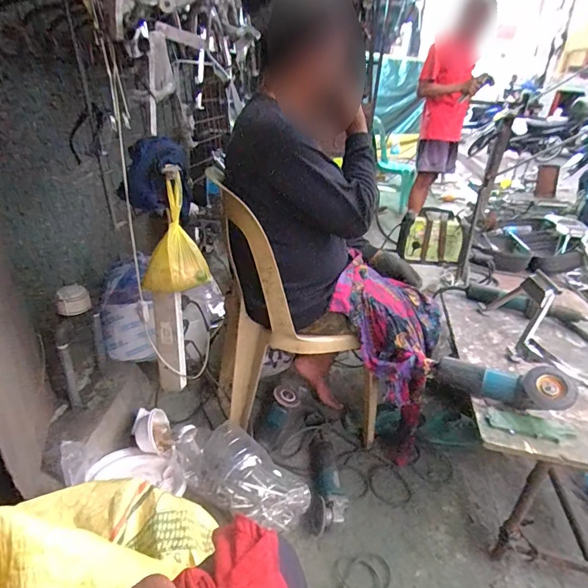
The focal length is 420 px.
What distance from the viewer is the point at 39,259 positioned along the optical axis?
3.845 ft

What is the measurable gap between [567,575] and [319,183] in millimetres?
1078

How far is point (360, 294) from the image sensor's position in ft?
3.494

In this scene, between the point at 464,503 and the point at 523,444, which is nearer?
the point at 523,444

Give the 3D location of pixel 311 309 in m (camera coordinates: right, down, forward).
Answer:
(0.043, 0.040, 1.068)

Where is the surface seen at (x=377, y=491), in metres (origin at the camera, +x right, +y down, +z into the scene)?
(0.230, 0.548, 1.168)

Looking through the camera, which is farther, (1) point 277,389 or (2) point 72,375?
(1) point 277,389

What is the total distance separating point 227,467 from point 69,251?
83.0cm

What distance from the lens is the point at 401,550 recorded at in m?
1.017

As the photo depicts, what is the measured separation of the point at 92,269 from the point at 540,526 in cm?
151.2

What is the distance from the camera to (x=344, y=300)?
1.055 m

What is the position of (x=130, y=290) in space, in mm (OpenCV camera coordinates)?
(-554, -12, 1427)

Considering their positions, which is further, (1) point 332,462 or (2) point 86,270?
(2) point 86,270

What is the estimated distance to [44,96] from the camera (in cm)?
120.4

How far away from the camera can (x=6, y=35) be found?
1.011m

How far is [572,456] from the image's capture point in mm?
806

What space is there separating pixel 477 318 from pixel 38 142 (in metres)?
1.369

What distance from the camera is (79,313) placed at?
113.2 centimetres

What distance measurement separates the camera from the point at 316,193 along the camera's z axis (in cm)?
100.4

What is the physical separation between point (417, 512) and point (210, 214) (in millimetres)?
1141

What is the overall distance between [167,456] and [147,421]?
11.1 centimetres

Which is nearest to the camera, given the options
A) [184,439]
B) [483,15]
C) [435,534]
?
[435,534]

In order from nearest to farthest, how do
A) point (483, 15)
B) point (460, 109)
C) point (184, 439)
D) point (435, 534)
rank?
point (435, 534), point (184, 439), point (483, 15), point (460, 109)
